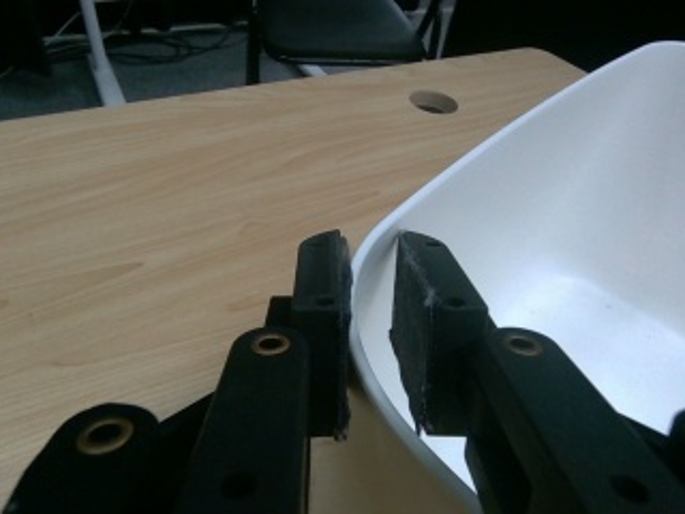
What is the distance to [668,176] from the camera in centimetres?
24.7

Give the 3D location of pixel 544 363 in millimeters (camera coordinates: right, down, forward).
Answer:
(29, 15, 68)

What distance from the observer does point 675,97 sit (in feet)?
0.758

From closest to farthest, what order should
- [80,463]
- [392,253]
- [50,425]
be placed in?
1. [80,463]
2. [392,253]
3. [50,425]

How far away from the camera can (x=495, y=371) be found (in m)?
0.068

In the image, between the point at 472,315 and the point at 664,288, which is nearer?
the point at 472,315

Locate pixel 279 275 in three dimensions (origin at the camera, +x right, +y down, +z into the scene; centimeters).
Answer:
(-3.9, 1.1, 28.3)

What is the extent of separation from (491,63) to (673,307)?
40.5 cm

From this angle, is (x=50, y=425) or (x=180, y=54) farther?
(x=180, y=54)

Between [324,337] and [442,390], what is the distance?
0.023 metres

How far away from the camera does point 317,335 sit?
7.9 cm

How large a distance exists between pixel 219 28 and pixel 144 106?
1.913 m

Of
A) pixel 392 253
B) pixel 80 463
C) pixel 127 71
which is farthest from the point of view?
pixel 127 71

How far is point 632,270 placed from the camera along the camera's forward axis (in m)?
0.270

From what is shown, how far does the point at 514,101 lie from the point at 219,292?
391 millimetres

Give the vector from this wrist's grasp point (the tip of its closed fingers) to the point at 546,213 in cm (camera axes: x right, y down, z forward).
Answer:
(10.2, -3.1, 13.4)

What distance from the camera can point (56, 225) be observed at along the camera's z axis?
0.288 meters

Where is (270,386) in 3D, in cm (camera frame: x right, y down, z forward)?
(-1.0, 1.8, 6.3)

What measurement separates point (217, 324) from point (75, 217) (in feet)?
0.428

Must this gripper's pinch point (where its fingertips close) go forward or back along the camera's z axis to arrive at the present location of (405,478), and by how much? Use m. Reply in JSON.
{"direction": "back", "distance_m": 0.032}

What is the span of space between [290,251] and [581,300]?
17.6cm

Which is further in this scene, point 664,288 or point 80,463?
point 664,288

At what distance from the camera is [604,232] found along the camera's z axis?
26.7 centimetres

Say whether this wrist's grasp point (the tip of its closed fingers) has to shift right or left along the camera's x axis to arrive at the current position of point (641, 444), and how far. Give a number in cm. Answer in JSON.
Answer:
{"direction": "right", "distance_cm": 2.8}

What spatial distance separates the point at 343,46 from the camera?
100.6cm

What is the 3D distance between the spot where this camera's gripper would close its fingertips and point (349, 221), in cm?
21.5

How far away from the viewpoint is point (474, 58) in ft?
1.877
